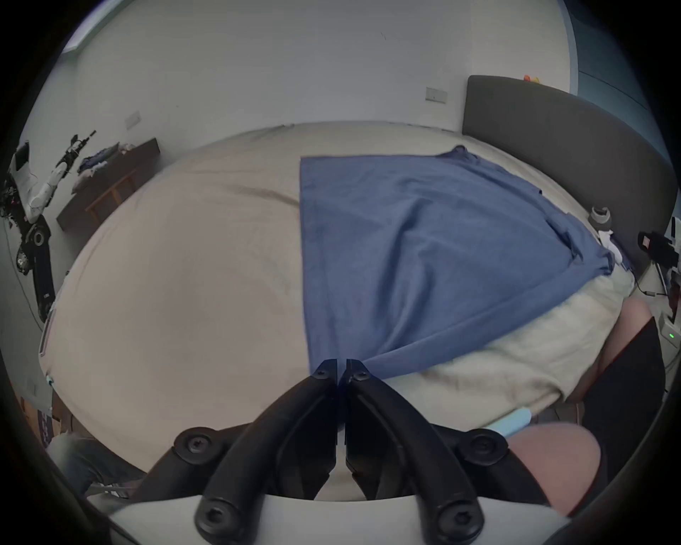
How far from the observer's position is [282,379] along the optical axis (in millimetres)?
132

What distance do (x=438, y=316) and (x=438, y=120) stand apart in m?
1.579

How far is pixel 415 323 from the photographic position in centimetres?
15.9

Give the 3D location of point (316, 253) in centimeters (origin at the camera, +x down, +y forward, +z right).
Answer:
(-2.2, 21.7, -2.6)

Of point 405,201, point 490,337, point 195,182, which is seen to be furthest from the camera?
point 195,182

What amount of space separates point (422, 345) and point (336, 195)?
0.245m

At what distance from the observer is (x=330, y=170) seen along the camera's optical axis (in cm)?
37.7

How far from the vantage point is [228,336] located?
0.153m

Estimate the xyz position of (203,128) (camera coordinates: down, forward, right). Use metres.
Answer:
(-0.951, 0.891, -0.905)

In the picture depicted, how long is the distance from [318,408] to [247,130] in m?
1.462

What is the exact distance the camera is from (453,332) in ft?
0.498

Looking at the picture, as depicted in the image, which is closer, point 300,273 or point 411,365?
point 411,365

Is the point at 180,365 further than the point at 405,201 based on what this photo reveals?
No

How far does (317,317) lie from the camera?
6.52 inches

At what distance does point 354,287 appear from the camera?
185 mm

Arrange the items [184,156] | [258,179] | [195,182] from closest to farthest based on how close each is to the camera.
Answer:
[258,179], [195,182], [184,156]

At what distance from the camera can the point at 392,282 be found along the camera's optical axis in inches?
7.34

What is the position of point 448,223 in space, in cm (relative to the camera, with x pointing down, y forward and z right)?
(-6.9, 24.6, 14.7)

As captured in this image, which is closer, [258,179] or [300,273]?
[300,273]

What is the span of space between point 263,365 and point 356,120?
4.629ft

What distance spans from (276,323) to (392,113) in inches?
57.61

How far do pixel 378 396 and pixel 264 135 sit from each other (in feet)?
3.770

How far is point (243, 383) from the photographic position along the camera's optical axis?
12.8 cm
